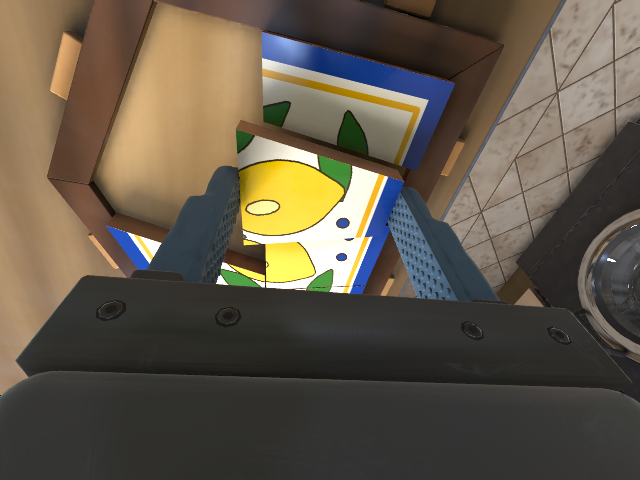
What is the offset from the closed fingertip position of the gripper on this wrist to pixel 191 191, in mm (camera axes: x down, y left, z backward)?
(-5, 70, -18)

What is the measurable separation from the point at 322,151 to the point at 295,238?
46 mm

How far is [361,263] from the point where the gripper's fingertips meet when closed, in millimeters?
59

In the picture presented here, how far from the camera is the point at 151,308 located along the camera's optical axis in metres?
0.06

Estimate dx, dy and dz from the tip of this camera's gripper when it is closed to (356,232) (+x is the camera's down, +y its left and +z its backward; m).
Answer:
(0.018, -0.019, -0.007)

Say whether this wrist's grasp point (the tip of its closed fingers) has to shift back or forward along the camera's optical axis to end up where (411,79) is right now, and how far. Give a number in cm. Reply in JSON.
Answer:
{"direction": "back", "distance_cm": 2.2}

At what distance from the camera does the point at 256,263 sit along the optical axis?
0.20 meters

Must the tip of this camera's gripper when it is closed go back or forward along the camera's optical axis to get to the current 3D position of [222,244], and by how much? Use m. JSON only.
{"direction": "back", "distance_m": 0.038}

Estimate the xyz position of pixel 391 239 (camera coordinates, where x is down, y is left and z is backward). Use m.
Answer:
(0.000, -0.044, -0.190)

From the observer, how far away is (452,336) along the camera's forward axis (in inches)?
2.50

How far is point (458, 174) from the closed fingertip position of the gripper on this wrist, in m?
0.09

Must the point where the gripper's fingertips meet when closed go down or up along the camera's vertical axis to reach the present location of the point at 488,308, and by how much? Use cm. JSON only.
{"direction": "down", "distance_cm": 3.8}

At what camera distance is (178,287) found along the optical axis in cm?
6.3

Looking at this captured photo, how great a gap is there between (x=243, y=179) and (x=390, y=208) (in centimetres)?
7.1

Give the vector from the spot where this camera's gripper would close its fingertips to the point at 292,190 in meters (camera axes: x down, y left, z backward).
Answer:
(-0.001, 0.012, 0.009)

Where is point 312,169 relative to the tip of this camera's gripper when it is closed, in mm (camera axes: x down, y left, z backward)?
(-9, 3, 15)

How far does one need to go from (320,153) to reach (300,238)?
45 mm

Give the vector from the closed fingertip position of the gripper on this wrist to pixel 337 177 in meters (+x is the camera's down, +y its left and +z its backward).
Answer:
(-0.006, -0.009, 0.012)

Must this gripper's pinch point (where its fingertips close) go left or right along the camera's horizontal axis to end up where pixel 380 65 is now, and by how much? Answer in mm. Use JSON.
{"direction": "right", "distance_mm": 25}

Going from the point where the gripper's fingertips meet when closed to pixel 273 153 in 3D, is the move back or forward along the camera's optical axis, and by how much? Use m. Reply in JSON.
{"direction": "back", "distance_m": 0.020}
